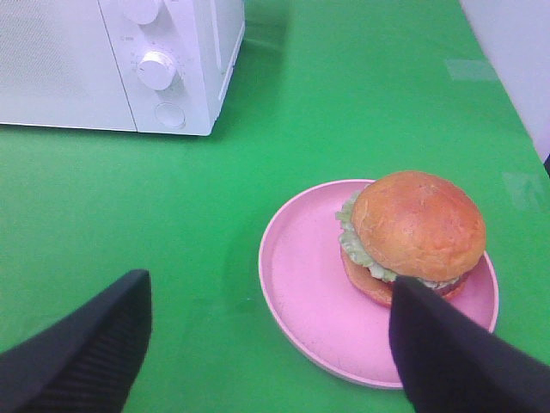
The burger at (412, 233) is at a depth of 32.4 cm.
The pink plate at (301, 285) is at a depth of 39.8 cm.
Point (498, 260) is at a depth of 42.3 cm.
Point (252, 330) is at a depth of 37.3 cm.
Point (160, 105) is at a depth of 49.3 cm.
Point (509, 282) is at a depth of 40.6 cm.
